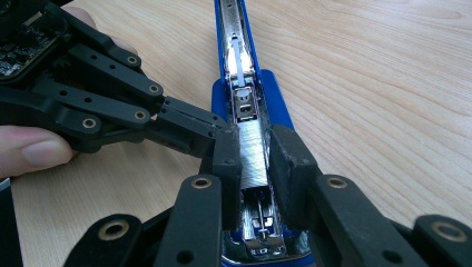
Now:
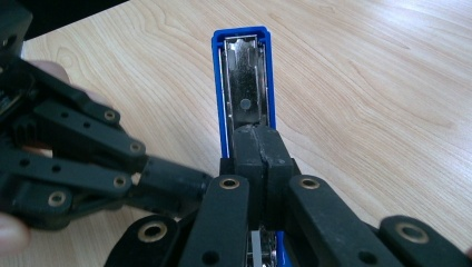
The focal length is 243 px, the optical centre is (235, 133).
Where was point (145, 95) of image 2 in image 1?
[150, 26]
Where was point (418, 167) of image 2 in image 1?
[377, 32]
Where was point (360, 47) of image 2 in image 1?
out of view
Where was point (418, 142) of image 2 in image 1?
[378, 17]
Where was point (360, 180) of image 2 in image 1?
[329, 47]
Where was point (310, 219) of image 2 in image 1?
on the gripper
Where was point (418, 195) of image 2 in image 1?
[376, 48]
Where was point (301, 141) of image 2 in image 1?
[280, 32]
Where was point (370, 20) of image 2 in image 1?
out of view
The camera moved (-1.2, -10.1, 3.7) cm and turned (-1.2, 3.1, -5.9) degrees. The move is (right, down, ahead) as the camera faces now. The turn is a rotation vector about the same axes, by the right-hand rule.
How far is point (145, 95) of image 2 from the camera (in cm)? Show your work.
Match in image 1: (150, 26)
Lens distortion: small
Corrected for the turn = (150, 26) rotated by (1.2, -3.1, 5.9) degrees = (146, 9)
Shift in y = 9 − 95 = -86 px
Pixels from centre = 9 − 133 = -124 px
Depth = (focal length × move down − pixels from centre × move ahead) / shift = (243 × (-10.1) − (-124) × 3.7) / (-86) = (-2454.3 − (-458.8)) / (-86) = -1995.5 / (-86) = 23.2 cm
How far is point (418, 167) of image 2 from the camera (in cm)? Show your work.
Match in image 1: (377, 32)
Lens distortion: small
Corrected for the turn = (377, 32) rotated by (1.2, -3.1, 5.9) degrees = (371, 43)
Shift in y = 43 − 167 = -124 px
Pixels from centre = 43 − 133 = -90 px
Depth = (focal length × move down − pixels from centre × move ahead) / shift = (243 × (-10.1) − (-90) × 3.7) / (-124) = (-2454.3 − (-333)) / (-124) = -2121.3 / (-124) = 17.1 cm
